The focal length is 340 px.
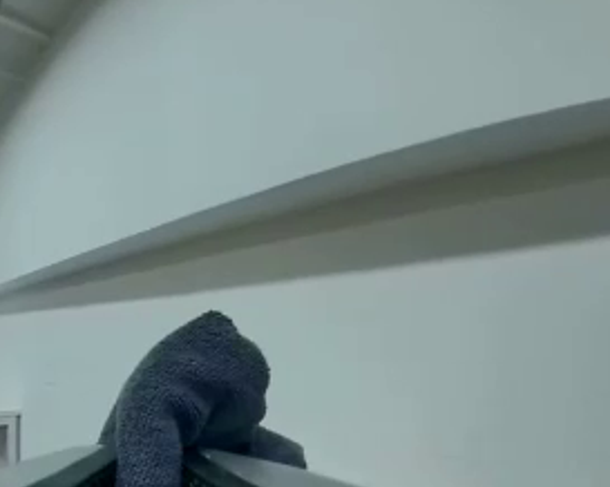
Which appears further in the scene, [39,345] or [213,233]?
[39,345]

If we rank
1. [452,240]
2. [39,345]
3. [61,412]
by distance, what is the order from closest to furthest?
[452,240] → [61,412] → [39,345]

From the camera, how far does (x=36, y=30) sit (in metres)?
1.471

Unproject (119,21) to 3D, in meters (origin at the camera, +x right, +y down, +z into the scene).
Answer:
(-0.654, -0.940, 1.119)

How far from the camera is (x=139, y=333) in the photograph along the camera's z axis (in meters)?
0.957

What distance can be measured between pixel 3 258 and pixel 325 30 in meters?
1.800

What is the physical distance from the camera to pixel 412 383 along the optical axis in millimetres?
641

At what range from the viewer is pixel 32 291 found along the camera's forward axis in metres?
1.365

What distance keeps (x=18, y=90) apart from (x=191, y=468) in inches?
109.48

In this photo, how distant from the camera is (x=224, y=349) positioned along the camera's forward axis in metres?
0.098

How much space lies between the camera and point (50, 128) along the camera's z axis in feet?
4.146

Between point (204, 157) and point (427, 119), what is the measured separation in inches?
18.31

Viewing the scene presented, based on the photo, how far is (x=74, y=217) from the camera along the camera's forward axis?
989 millimetres

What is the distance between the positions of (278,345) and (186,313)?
0.298 metres

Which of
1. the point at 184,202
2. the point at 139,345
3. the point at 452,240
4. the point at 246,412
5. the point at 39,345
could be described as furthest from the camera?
the point at 39,345

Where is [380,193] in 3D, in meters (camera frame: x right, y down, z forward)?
(0.157, -0.102, 0.741)

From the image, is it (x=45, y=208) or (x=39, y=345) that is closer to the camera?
(x=45, y=208)

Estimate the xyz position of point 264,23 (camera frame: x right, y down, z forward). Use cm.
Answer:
(-5.7, -51.9, 75.7)

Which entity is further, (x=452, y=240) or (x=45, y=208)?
(x=45, y=208)

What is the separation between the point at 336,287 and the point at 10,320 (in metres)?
1.983

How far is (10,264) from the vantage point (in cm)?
123.7

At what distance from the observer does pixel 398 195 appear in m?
0.725

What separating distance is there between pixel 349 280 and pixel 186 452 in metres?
0.661
